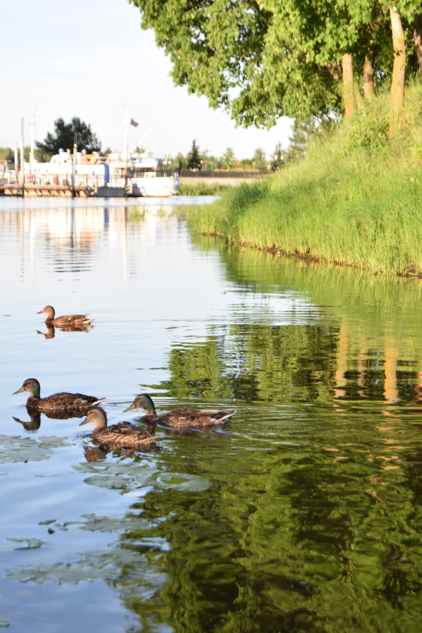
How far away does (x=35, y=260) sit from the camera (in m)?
26.6

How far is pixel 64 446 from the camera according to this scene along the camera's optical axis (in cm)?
743

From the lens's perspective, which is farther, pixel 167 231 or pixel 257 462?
pixel 167 231

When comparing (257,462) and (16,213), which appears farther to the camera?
(16,213)

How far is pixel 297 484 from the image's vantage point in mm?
6232

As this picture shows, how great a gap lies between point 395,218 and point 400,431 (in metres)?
13.6

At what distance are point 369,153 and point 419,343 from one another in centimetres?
1632

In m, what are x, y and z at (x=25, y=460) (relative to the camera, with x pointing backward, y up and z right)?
(-6.95, -1.21, -1.55)

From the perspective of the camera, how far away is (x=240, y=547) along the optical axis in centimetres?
525

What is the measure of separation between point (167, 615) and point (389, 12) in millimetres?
29750

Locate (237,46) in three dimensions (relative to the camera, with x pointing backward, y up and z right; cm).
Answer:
(-3787, 1230, 121)

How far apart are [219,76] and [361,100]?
8.19m

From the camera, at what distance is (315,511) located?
18.9ft

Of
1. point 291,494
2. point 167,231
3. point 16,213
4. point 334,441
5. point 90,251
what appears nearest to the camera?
point 291,494

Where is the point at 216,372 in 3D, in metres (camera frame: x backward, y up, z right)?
(-10.21, -0.69, 0.06)

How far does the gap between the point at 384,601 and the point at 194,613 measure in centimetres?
105

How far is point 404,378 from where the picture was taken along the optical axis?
979cm

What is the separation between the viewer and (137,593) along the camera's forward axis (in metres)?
4.73

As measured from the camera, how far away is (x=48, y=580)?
15.9 ft

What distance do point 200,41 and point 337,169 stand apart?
15.8 m

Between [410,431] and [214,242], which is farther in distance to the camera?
[214,242]

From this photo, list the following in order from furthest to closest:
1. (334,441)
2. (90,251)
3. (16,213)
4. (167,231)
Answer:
1. (16,213)
2. (167,231)
3. (90,251)
4. (334,441)

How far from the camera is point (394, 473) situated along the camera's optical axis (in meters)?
6.40
